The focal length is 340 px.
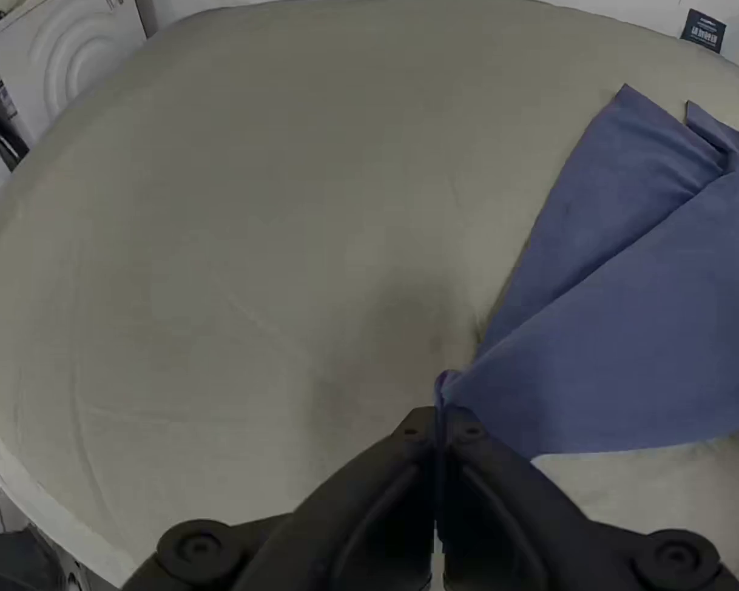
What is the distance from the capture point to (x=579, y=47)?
40.6cm

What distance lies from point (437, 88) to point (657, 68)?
473mm

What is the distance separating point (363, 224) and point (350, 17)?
22.67 inches

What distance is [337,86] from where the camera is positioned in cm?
35.2

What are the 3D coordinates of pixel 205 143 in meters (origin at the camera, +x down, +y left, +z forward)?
(-0.154, 0.182, 0.323)

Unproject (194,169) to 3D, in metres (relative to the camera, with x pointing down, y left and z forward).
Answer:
(-0.116, 0.176, 0.300)

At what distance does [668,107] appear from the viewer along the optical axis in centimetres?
29.2

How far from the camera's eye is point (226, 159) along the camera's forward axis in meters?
0.300

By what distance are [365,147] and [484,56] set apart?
0.887 feet

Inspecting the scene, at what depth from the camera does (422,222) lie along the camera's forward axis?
0.754ft

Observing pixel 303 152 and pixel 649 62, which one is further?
pixel 649 62

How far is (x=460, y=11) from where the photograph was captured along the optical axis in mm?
524

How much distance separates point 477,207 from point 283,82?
0.314m

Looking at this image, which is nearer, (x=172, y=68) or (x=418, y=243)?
(x=418, y=243)

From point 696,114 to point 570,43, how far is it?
0.268 meters

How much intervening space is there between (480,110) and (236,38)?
1.840ft

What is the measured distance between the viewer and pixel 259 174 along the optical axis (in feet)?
0.917

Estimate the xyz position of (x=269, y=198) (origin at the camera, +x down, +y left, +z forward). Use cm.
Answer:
(-7.4, 8.1, 26.1)

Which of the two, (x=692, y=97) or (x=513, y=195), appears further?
(x=692, y=97)

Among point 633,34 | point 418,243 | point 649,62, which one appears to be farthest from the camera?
point 633,34

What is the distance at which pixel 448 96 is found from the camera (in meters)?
0.318

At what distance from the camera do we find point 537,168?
0.246 metres

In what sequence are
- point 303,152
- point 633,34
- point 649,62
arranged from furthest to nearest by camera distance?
point 633,34 → point 649,62 → point 303,152
